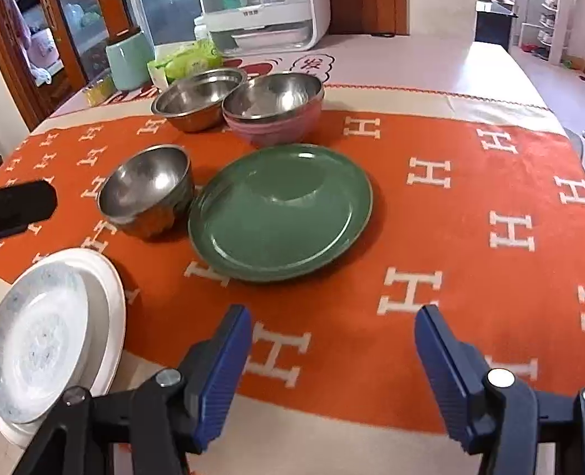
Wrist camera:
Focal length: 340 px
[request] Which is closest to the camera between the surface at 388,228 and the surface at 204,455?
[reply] The surface at 204,455
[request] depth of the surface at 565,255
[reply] 23.4 cm
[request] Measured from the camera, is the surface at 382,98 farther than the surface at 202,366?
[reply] Yes
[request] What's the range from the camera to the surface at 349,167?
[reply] 32.9 cm
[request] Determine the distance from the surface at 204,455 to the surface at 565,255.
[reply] 33.9 cm
